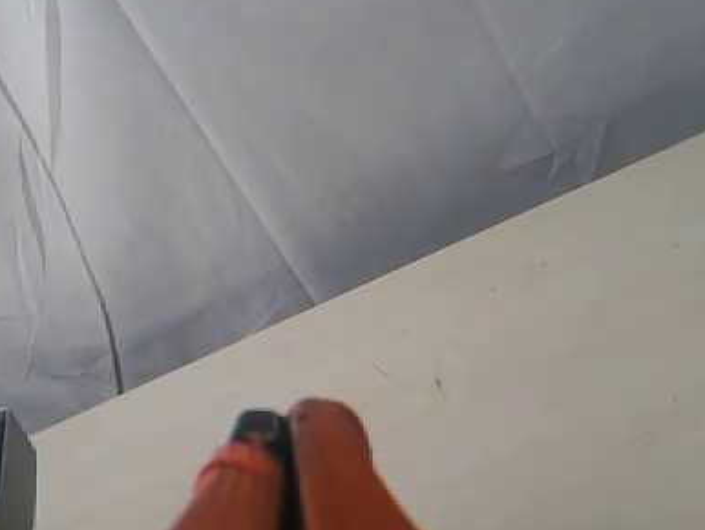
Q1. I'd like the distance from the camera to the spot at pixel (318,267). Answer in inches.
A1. I'd estimate 31.8 inches.

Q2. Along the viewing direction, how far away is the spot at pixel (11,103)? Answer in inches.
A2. Close to 29.2 inches.

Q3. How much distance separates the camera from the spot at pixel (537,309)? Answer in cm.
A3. Roughly 57.1 centimeters from the viewpoint.

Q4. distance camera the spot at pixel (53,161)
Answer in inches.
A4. 30.2 inches or so.

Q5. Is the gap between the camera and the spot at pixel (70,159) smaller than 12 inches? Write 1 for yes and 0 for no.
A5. 0

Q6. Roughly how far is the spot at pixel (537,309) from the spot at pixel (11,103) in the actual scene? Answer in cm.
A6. They're about 46.6 centimeters apart.

